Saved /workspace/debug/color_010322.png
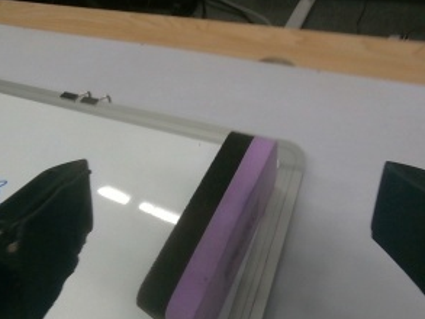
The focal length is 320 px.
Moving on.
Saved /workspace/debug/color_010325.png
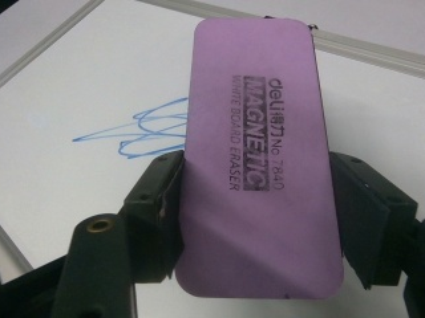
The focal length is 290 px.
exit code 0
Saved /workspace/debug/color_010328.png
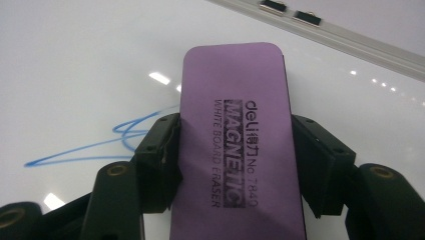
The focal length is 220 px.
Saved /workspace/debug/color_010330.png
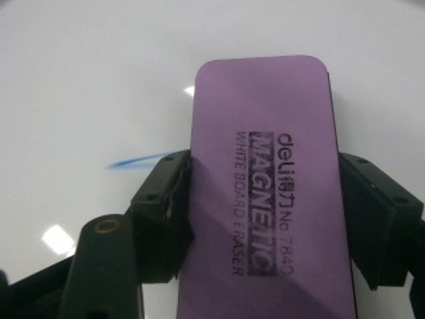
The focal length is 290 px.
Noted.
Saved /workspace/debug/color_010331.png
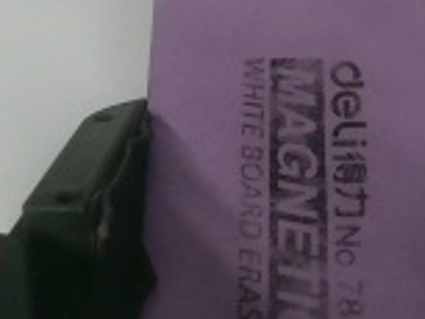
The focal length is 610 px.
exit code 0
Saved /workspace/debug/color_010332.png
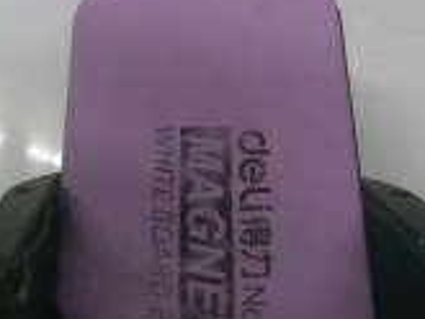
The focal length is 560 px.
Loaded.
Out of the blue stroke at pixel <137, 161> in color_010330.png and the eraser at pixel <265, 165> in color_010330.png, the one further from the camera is the blue stroke.
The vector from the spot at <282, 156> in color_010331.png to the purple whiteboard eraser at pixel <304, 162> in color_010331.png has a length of 0.3 centimetres.
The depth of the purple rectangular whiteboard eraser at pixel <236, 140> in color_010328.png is 8.3 centimetres.
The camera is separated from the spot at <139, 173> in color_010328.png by 6.8 centimetres.
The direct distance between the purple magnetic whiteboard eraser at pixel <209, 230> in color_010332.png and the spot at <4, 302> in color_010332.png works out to 3.1 centimetres.
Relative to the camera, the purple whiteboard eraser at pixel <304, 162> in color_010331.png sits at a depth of 8.2 centimetres.
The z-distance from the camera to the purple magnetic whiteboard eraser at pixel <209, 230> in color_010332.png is 8.2 centimetres.
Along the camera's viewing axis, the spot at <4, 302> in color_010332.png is 6.3 centimetres out.
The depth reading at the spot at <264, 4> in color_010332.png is 9.6 centimetres.
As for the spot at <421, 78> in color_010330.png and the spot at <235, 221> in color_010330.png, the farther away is the spot at <421, 78> in color_010330.png.
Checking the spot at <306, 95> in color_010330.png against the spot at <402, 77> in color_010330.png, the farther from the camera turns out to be the spot at <402, 77> in color_010330.png.
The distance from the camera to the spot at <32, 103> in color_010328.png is 13.8 centimetres.
